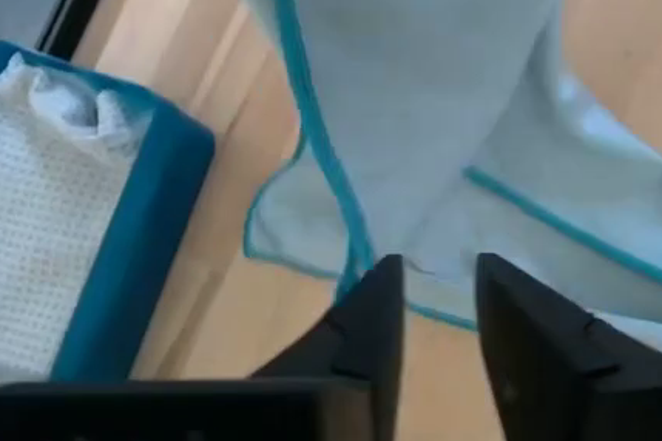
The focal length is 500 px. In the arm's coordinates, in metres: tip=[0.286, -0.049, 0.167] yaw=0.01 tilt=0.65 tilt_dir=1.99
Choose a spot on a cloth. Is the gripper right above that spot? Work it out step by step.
Cloth: pixel (31, 164)
Where the gripper would land: (503, 302)
Error right in the image ≈ -0.295 m
Error up in the image ≈ 0.090 m
Image right, in the arm's axes = (cos(yaw), sin(yaw)) = (cos(0.01), sin(0.01)) = (1.000, 0.010)
Image up, in the arm's axes = (-sin(yaw), cos(yaw)) = (-0.010, 1.000)
Move = error right × image right + error up × image up = -0.295 × (1.000, 0.010) + 0.090 × (-0.010, 1.000) = (-0.296, 0.087) m
Goal = tip + move = (0.286, -0.049) + (-0.296, 0.087) = (-0.010, 0.038) m
Distance to move = √((-0.296)² + 0.087²) = 0.309 m
Lined up (within 0.02 m)? 0.309 ≥ 0.02, so no
